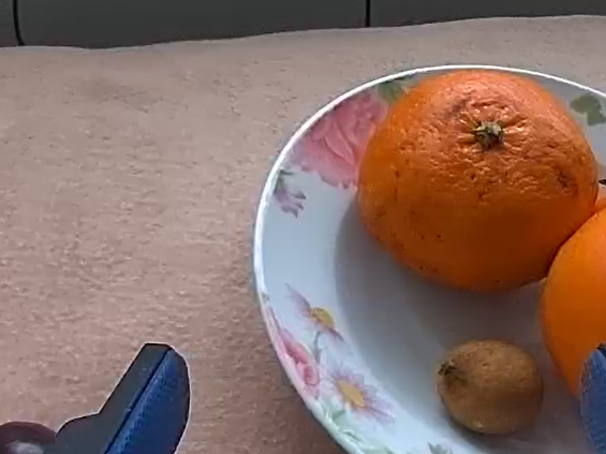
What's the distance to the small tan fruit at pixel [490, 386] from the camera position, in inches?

7 in

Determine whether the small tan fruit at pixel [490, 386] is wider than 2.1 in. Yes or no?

No

